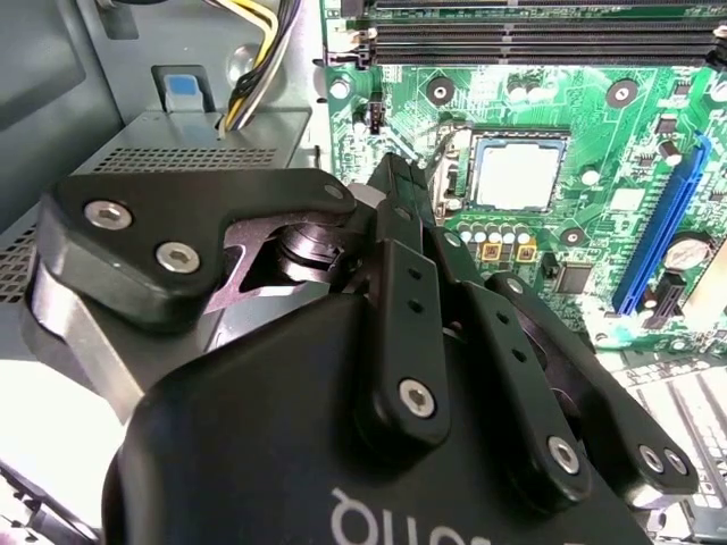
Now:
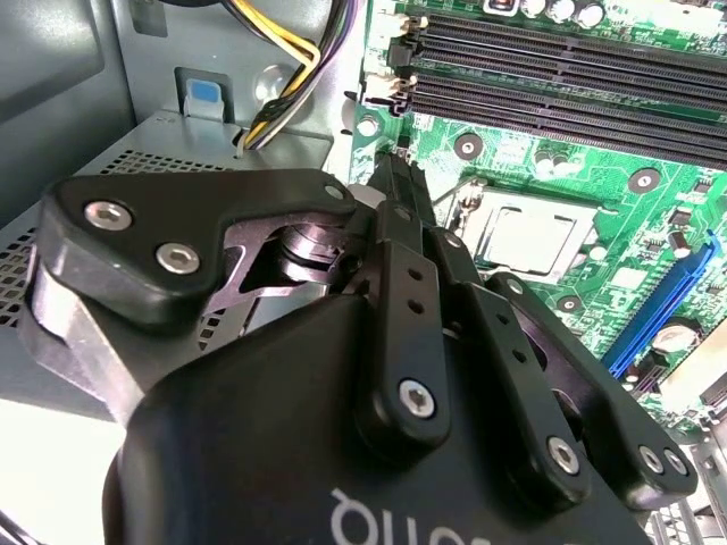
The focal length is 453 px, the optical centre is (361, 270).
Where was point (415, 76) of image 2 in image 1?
[374, 28]
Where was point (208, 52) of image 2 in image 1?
[179, 46]
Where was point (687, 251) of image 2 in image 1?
[679, 157]
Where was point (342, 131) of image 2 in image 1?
[318, 100]
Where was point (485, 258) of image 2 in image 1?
[477, 202]
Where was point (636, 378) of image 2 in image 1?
[655, 303]
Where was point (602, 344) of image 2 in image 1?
[614, 274]
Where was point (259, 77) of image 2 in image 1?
[231, 61]
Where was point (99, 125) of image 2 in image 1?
[89, 133]
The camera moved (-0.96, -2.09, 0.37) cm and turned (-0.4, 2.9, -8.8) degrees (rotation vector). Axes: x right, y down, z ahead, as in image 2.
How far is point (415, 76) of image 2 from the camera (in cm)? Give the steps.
In image 1: (374, 28)
Lens distortion: small
Corrected for the turn = (374, 28) rotated by (0.4, -2.9, 8.8) degrees = (388, 28)
Disparity in y = 28 − 76 = -48 px
Pixels from centre = 28 − 270 = -242 px
Depth = (focal length × move down − pixels from centre × move ahead) / disparity = (453 × (-2.09) − (-242) × 0.37) / (-48) = (-946.77 − (-89.54)) / (-48) = -857.23 / (-48) = 17.9 cm
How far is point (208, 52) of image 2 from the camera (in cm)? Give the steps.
In image 1: (179, 46)
Lens distortion: small
Corrected for the turn = (179, 46) rotated by (0.4, -2.9, 8.8) degrees = (189, 10)
Disparity in y = 10 − 52 = -42 px
Pixels from centre = 10 − 270 = -260 px
Depth = (focal length × move down − pixels from centre × move ahead) / disparity = (453 × (-2.09) − (-260) × 0.37) / (-42) = (-946.77 − (-96.2)) / (-42) = -850.57 / (-42) = 20.3 cm
